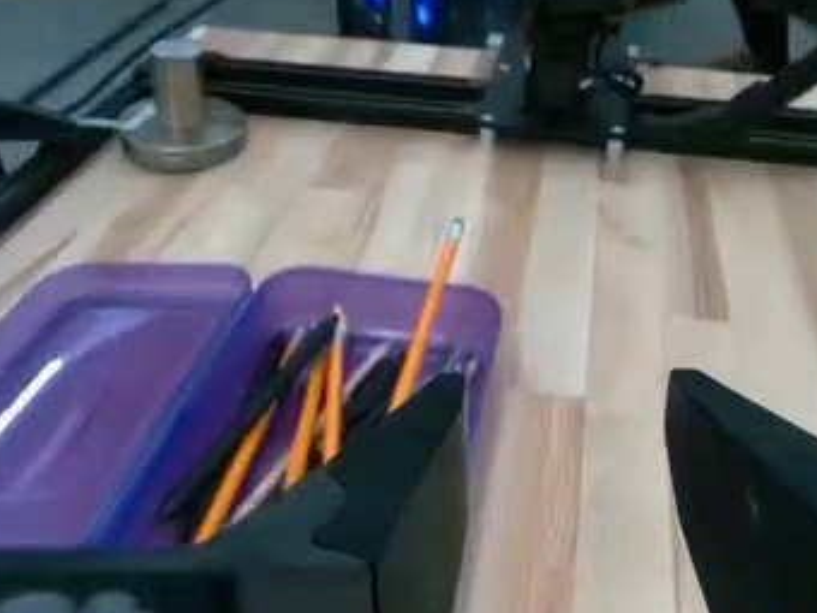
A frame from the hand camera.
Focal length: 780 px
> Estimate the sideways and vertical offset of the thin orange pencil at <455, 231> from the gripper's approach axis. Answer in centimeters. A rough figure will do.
4 cm left / 8 cm down
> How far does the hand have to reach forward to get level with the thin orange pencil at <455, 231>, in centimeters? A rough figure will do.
35 cm
